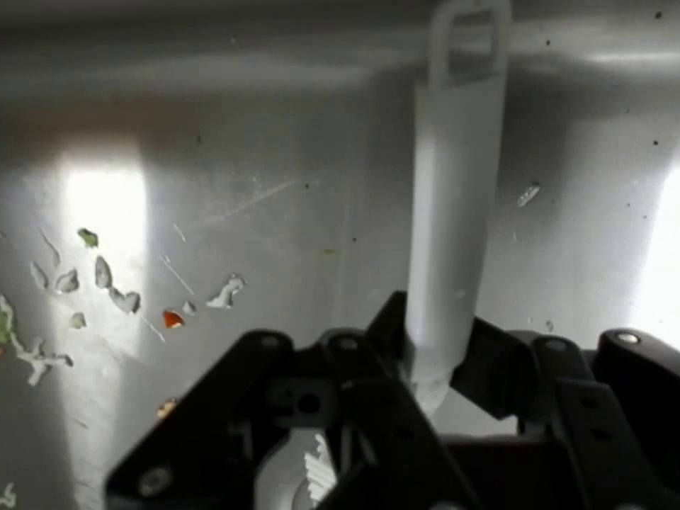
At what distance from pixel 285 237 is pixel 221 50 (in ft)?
0.243

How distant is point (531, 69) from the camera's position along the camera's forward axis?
169 mm

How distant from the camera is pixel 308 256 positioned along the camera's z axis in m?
0.213

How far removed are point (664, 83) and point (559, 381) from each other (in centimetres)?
11.2

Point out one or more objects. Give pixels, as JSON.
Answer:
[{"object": "brush", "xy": [453, 213]}]

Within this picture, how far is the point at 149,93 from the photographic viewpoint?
19.6 cm

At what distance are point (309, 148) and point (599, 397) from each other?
5.10 inches

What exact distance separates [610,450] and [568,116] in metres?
0.121

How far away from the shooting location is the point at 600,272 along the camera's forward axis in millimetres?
193

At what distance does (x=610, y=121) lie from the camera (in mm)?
171

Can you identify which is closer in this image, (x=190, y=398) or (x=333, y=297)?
(x=190, y=398)

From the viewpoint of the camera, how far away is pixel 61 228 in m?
0.230

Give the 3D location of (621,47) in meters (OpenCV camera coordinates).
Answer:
(0.085, -0.063, 0.161)

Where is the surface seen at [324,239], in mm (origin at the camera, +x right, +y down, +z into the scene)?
(-7, -6, 209)

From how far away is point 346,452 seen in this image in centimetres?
10.1

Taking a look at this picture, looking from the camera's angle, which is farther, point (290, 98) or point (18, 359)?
point (18, 359)

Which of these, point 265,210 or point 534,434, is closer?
point 534,434

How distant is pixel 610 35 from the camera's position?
0.525ft
